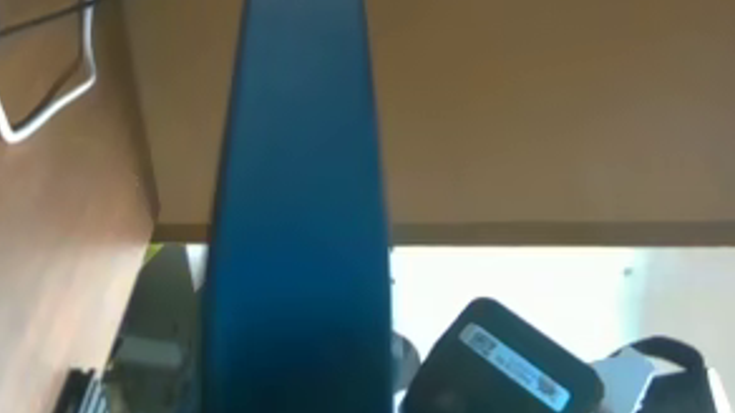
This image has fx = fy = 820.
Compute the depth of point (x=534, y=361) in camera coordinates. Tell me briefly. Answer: 22.0 centimetres or so.
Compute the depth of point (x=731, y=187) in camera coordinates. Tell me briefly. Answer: 100.1 centimetres or so.
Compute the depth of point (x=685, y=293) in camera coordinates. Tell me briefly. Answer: 299.0 centimetres or so.
